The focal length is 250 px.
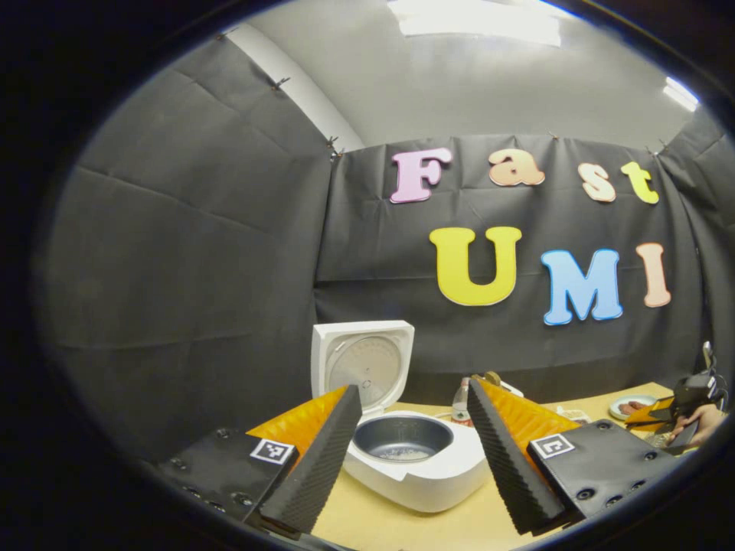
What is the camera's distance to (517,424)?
75 millimetres

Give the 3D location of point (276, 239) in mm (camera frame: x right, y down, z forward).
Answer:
(-358, -154, 894)

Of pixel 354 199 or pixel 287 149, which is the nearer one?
pixel 287 149

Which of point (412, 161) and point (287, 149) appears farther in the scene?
point (412, 161)

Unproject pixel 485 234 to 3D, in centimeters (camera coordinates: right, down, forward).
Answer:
(44.9, -18.3, 84.8)

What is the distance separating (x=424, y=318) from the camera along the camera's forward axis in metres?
0.883

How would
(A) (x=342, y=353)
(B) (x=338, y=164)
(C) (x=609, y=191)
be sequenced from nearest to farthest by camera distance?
(A) (x=342, y=353) < (C) (x=609, y=191) < (B) (x=338, y=164)

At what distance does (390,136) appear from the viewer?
2.481 meters

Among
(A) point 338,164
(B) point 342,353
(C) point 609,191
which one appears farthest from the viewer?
(A) point 338,164

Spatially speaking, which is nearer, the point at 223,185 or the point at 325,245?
the point at 223,185

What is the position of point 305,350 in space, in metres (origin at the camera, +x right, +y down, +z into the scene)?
(-0.276, 0.363, 0.993)

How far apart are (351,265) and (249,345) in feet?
1.832

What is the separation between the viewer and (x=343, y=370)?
476 millimetres

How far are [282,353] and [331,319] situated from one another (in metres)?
0.277

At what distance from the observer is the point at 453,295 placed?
85.0 centimetres

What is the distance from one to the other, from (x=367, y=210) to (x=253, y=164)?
567 mm

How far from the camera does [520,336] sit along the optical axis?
0.732m

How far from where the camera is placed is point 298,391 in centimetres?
88.9

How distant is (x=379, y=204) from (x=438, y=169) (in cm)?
33.8

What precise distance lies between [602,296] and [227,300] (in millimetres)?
1331

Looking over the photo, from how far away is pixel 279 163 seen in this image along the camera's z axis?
88.2cm

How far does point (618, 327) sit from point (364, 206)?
1.281 metres

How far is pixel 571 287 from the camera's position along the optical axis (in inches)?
26.54
